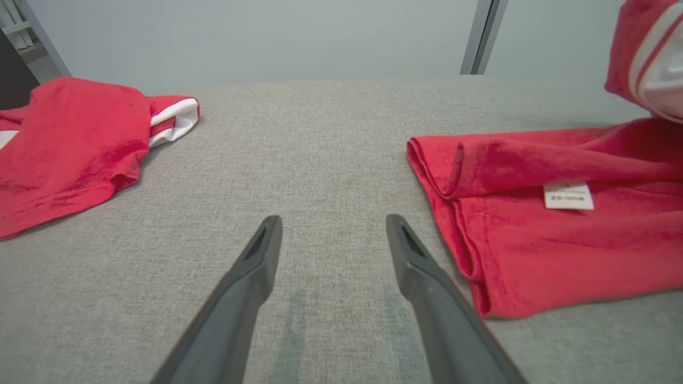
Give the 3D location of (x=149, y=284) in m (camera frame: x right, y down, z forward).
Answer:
(-0.109, 0.047, 0.144)

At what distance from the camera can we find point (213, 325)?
62mm

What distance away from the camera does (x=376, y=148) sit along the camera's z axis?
220 mm

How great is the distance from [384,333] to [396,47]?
0.648 meters

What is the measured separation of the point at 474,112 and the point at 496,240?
171mm

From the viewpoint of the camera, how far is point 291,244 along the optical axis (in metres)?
0.157

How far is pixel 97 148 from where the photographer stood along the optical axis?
0.199 metres

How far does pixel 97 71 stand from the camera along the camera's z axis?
0.616m

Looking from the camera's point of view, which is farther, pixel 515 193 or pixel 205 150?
pixel 205 150

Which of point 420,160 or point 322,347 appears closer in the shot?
point 322,347

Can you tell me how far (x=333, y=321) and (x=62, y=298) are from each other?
157mm

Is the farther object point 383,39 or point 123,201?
point 383,39

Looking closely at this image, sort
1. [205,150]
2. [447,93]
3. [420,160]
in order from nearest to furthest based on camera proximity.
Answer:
1. [420,160]
2. [205,150]
3. [447,93]

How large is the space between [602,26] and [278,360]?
91.3 cm

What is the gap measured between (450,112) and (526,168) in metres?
0.135

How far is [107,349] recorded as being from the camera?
0.123 meters

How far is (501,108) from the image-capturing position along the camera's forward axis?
26.8cm

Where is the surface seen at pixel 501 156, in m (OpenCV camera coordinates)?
(0.089, -0.026, 0.144)

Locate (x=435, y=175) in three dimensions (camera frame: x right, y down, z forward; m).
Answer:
(0.063, -0.018, 0.175)

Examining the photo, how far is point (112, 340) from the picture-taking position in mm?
126

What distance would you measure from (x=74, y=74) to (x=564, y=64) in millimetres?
1228

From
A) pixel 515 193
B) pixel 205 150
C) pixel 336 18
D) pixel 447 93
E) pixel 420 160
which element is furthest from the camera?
pixel 336 18

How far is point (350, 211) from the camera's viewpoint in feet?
0.565
